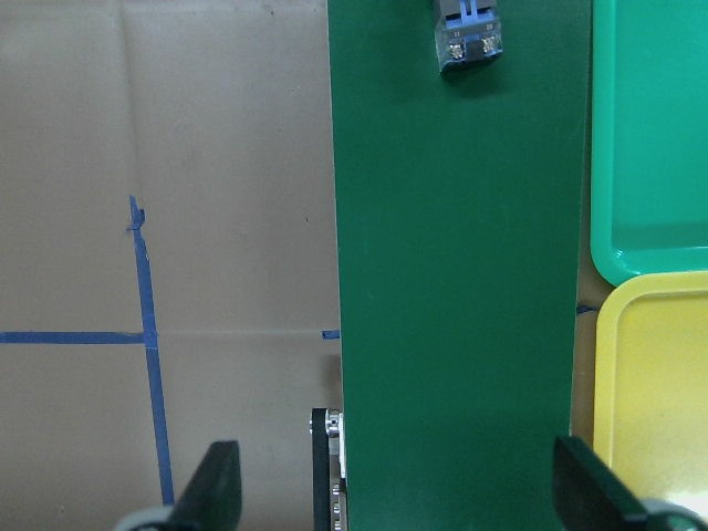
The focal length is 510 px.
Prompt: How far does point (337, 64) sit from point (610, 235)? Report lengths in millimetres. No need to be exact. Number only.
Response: 216

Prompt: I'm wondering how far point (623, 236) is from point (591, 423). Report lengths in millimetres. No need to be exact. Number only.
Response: 148

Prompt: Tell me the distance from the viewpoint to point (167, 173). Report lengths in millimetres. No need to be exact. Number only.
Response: 382

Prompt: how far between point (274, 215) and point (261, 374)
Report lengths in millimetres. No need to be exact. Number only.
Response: 129

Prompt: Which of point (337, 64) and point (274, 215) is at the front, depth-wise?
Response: point (337, 64)

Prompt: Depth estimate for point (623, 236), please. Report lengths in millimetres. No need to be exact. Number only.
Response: 376

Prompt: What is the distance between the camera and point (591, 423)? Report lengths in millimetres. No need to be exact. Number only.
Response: 401

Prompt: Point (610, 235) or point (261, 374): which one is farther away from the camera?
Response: point (261, 374)

